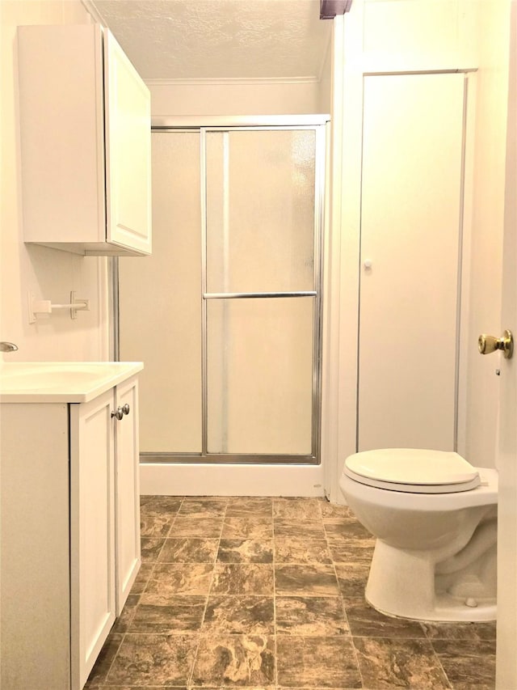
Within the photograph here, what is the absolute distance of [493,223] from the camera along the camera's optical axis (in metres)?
2.35

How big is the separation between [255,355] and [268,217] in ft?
2.49

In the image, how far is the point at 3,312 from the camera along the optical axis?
1.74 m

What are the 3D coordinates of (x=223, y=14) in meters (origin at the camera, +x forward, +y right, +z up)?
(2.64, -0.17, 1.60)

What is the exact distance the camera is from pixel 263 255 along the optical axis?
299 centimetres

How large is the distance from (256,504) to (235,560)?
653mm

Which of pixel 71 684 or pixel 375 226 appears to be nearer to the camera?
pixel 71 684

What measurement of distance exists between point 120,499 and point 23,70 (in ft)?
4.72

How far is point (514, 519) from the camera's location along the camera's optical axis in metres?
0.97

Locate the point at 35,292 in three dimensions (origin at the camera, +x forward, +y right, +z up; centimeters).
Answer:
(195, -80, 19)

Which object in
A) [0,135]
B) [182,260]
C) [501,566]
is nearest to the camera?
[501,566]

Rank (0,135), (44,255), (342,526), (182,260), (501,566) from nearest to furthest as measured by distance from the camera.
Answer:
1. (501,566)
2. (0,135)
3. (44,255)
4. (342,526)
5. (182,260)

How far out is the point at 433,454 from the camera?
201 centimetres

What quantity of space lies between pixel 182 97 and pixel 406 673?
3214mm

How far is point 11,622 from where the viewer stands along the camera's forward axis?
127 cm

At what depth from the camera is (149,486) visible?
2980 millimetres

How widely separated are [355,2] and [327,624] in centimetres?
268

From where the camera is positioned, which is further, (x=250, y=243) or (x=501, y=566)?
(x=250, y=243)

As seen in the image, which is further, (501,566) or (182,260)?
(182,260)

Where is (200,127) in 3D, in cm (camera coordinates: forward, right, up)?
(289, -31, 115)

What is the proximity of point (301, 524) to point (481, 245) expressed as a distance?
154 centimetres

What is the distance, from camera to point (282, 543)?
236 centimetres

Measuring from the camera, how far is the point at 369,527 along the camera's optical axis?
71.8 inches
